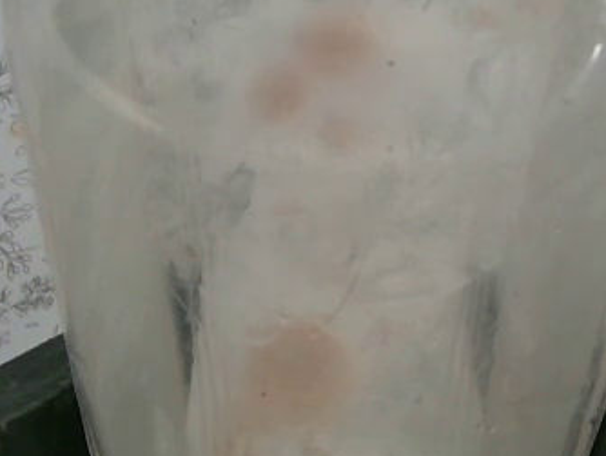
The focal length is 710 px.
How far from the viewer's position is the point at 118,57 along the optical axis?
31.7cm

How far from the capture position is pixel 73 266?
341mm

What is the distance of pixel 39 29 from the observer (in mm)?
334

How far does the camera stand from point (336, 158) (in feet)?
0.961

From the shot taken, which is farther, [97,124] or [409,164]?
[97,124]

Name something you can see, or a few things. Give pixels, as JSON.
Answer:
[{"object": "tall clear bottle", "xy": [351, 117]}]

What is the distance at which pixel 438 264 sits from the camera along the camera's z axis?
11.31 inches

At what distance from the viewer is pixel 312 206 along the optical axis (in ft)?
0.971

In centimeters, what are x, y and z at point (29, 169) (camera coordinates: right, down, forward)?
(-13.9, -3.0, 36.6)

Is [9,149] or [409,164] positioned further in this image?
[9,149]

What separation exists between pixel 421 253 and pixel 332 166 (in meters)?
0.051

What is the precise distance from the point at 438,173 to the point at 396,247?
0.114 feet

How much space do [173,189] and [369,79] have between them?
0.323ft

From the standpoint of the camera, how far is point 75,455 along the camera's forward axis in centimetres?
8.4

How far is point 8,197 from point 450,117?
0.229 meters

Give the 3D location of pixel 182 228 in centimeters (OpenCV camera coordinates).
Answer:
(-5.3, 0.0, 31.8)

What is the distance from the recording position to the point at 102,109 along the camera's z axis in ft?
1.058

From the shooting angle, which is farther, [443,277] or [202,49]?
[202,49]
